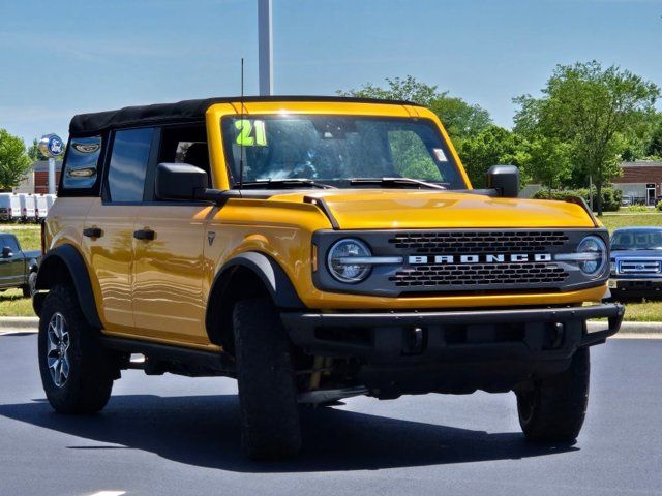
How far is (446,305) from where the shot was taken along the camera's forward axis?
763 centimetres

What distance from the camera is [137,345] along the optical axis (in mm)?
9438

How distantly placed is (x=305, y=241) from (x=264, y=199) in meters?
0.72

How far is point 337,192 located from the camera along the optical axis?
840cm

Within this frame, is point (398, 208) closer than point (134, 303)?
Yes

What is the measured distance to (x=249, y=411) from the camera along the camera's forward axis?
7742 millimetres

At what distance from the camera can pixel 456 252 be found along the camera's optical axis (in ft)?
25.2

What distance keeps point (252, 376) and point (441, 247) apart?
1.25m

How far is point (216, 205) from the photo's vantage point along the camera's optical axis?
8570 millimetres

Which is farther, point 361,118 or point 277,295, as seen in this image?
point 361,118

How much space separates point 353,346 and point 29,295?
68.5ft

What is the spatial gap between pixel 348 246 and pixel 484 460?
5.32ft

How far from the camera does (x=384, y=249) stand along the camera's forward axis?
7.53 metres

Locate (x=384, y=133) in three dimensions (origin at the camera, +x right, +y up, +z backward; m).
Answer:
(0.36, 0.78, -9.52)

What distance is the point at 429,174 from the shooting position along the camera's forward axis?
9.46m

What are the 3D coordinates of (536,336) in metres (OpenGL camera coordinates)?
(1.13, -0.49, -7.71)

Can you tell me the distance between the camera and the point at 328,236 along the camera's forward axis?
7469 mm

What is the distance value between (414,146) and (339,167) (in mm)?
897

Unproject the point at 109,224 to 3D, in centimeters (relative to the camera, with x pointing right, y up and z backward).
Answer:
(-156, 16, -985)

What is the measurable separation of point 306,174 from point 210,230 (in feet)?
2.66

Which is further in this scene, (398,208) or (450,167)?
(450,167)
